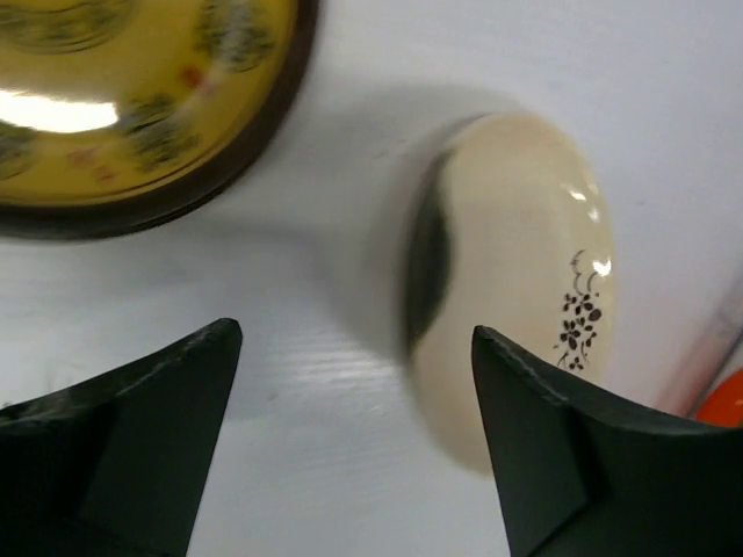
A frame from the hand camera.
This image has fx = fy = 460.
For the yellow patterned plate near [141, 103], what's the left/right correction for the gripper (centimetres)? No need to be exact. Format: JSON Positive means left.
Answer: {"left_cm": 6}
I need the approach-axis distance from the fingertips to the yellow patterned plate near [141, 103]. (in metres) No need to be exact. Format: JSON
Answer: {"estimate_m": 0.05}
